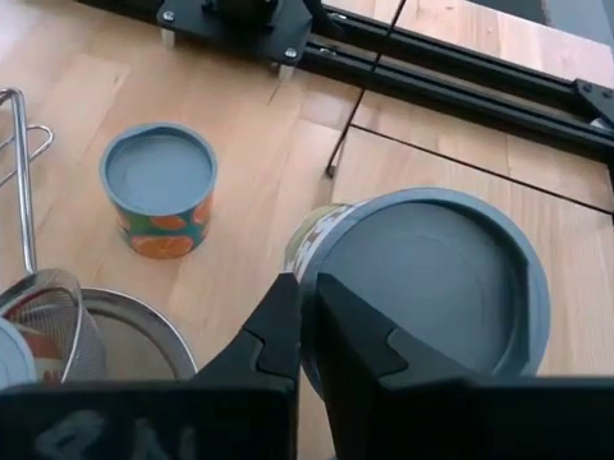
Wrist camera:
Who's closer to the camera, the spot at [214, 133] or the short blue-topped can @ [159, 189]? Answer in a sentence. Comparing the spot at [214, 133] with the short blue-topped can @ [159, 189], the nearer to the camera is the short blue-topped can @ [159, 189].
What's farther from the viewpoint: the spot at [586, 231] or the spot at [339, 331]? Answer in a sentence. Comparing how far the spot at [586, 231] and the spot at [339, 331] are from the camera, the farther is the spot at [586, 231].
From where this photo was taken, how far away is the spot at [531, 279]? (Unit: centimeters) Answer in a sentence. The distance from the camera to the spot at [531, 279] is 11.7 centimeters.
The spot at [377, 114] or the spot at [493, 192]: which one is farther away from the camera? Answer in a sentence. When the spot at [377, 114] and the spot at [493, 192] are compared by camera distance, the farther is the spot at [377, 114].
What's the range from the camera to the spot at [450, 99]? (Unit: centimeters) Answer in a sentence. Looking through the camera, the spot at [450, 99] is about 36.9 centimeters away.
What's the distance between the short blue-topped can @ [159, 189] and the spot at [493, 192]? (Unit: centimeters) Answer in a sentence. The estimated distance from the spot at [493, 192] to the short blue-topped can @ [159, 189] is 21.8 centimeters.
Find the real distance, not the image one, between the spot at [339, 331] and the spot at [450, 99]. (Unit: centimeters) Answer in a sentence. The segment joining the spot at [339, 331] and the spot at [450, 99] has a length of 34.0 centimeters.
